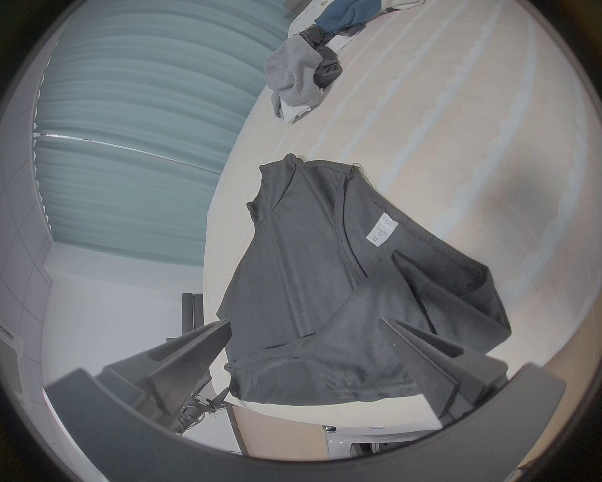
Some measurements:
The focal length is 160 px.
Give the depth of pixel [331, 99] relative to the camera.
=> 248 mm
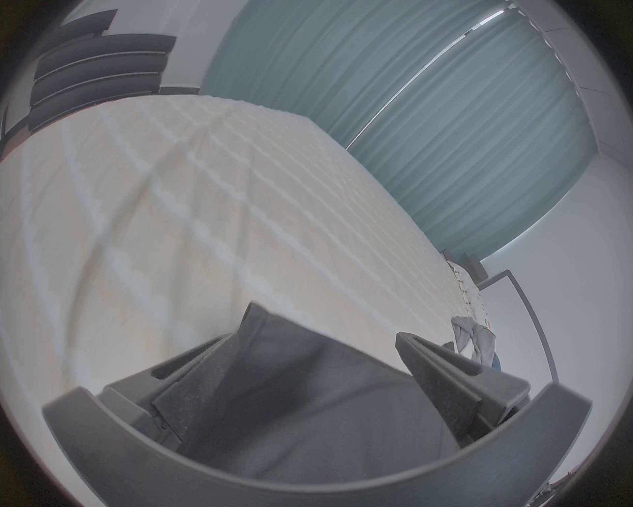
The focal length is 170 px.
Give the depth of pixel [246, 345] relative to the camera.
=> 120 mm
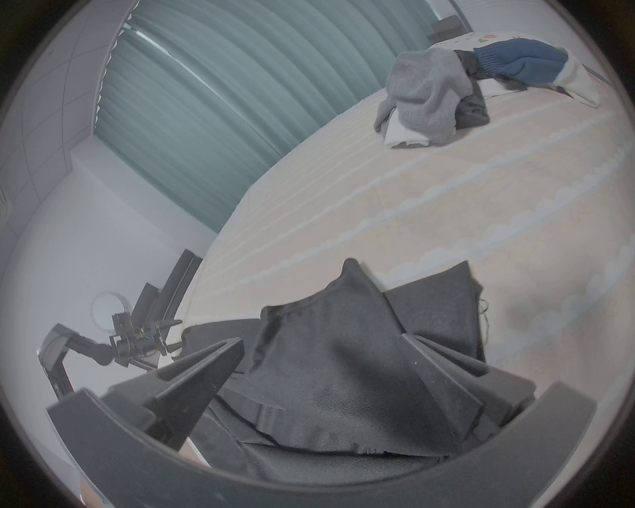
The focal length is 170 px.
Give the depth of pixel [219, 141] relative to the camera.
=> 1304 mm
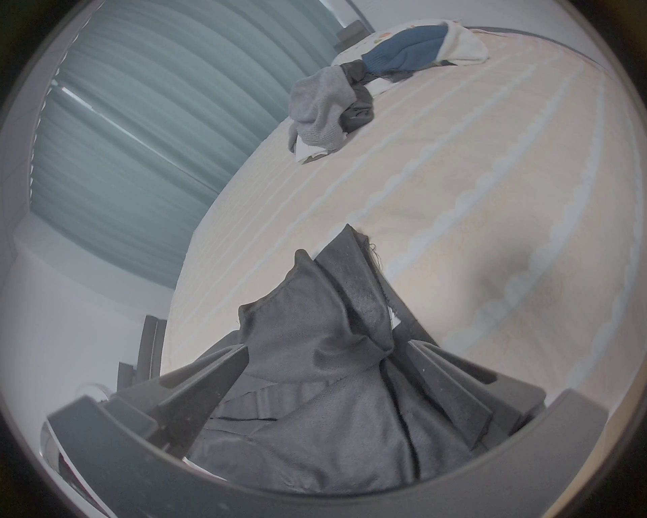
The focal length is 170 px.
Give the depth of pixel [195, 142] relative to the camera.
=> 1009 mm
